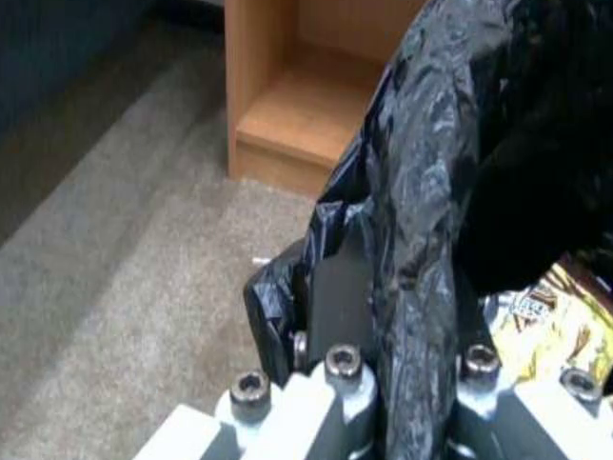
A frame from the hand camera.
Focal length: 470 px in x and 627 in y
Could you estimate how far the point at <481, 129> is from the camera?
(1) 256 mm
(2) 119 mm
2
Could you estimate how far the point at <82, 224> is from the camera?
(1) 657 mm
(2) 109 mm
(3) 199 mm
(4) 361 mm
1
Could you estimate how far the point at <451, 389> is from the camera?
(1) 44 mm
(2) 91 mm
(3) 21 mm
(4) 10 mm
2
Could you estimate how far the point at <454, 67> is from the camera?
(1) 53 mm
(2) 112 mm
2
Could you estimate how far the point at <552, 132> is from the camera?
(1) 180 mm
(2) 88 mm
1
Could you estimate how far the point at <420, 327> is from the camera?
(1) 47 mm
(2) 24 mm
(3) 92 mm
3
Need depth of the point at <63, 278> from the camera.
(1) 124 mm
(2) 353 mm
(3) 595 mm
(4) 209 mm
3
